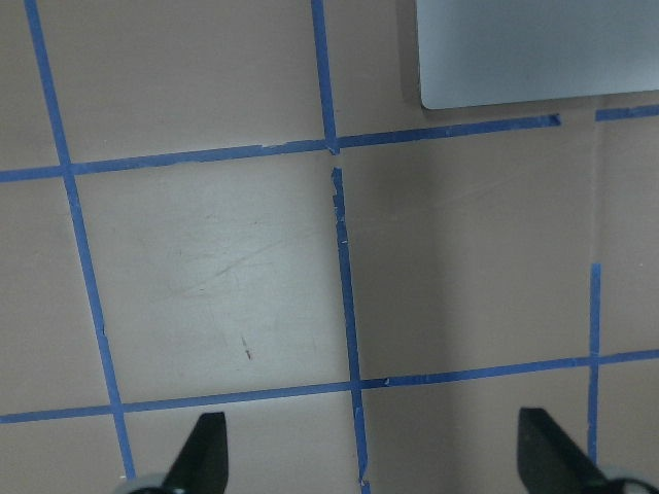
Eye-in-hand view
- How far ahead, along the approach direction, is the notebook at (x=535, y=53) from the gripper fingers?
a: 580 millimetres
b: 274 millimetres
- b
- How much lateral travel brings the tool tip in line with the notebook at (x=535, y=53)?
a: 164 millimetres left
b: 164 millimetres right
- b
